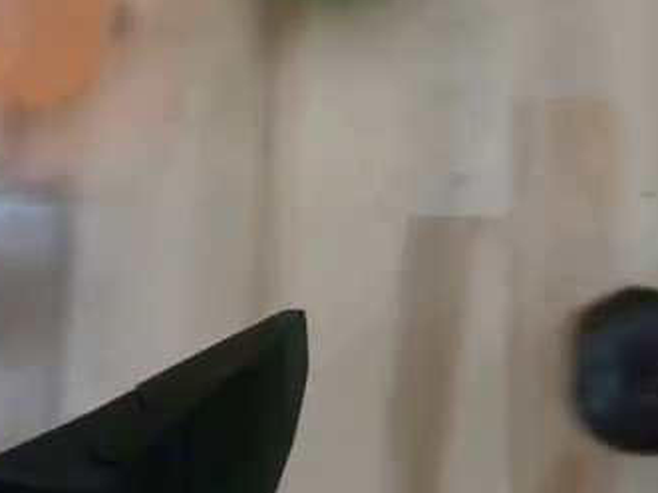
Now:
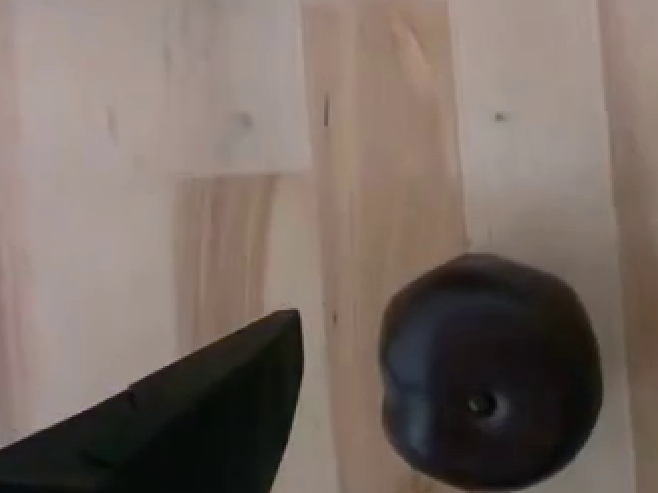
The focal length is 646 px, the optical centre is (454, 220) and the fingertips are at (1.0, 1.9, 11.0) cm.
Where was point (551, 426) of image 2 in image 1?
out of view
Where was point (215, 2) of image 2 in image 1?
[448, 91]
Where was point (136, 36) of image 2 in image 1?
[389, 111]
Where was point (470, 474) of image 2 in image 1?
[638, 435]
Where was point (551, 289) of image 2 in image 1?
out of view
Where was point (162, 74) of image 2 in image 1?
[405, 139]
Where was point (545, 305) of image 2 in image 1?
out of view
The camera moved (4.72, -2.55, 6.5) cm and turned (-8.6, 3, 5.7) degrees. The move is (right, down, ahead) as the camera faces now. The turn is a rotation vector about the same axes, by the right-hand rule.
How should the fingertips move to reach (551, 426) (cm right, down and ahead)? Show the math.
Match in image 1: out of view, so can't triangulate
Depth ≈ 13.9 cm
Right of the camera = (x − centre x) × depth ÷ focal length = (551 − 454) × 13.9 ÷ 646 = 2.1 cm
Down from the camera = (y − centre y) × depth ÷ focal length = (426 − 220) × 13.9 ÷ 646 = 4.4 cm
Offset = (right, down, depth) − fingertips = (2.1, 4.4, 13.9) − (1.0, 1.9, 11.0) = (1.1, 2.5, 2.9) cm
If I closed now, would that point be between the fingertips? no
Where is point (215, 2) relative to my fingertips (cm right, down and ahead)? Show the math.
Match in image 1: (448, 91)
Lens distortion: small
Without the rotation = (448, 91) rotated by (8.6, -3, -5.7) degrees = (395, -11)
Shift in x = 395 − 215 = 180 px
Pixels from centre = 395 − 454 = -59 px
Depth = (focal length × move right − pixels from centre × move ahead) ÷ shift = (646 × 4.72 − (-59) × 6.5) ÷ 180 = (3049.12 − (-383.5)) ÷ 180 = 3432.62 ÷ 180 = 19.1 cm
Right of the camera = (x − centre x) × depth ÷ focal length = (215 − 454) × 19.1 ÷ 646 = -7.1 cm
Down from the camera = (y − centre y) × depth ÷ focal length = (2 − 220) × 19.1 ÷ 646 = -6.4 cm
Offset = (right, down, depth) − fingertips = (-7.1, -6.4, 19.1) − (1.0, 1.9, 11.0) = (-8.1, -8.3, 8.1) cm
If I closed now, would that point be between the fingertips? no
